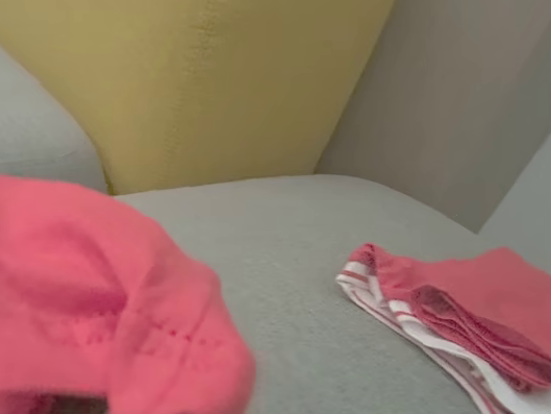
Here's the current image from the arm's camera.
camera distance pixel (144,88) minus pixel (457,298): 21 cm
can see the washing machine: no
yellow backrest position in the image: (165,20)
dist pixel (318,67) to pixel (186,165): 19 cm
